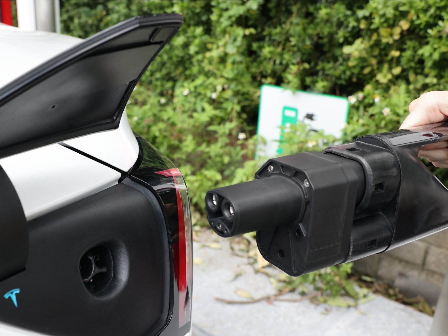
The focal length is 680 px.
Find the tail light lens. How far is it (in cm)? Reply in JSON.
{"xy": [178, 236], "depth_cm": 61.6}
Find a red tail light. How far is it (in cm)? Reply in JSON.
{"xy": [183, 247], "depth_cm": 62.1}
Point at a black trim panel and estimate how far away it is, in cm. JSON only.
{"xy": [63, 276], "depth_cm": 53.7}
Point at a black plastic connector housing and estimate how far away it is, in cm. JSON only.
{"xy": [343, 201], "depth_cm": 53.1}
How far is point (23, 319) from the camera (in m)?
0.513
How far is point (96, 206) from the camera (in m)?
0.560
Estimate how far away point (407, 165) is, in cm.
57.4
